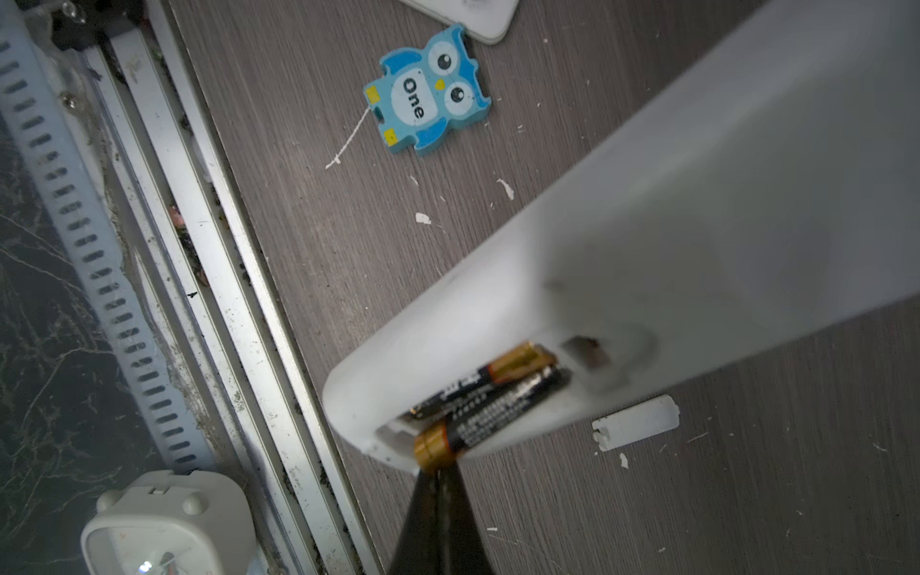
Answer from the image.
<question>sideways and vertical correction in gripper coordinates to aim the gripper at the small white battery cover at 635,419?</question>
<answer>right 150 millimeters, down 102 millimeters</answer>
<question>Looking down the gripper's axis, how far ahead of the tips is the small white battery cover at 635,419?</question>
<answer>around 112 millimeters</answer>
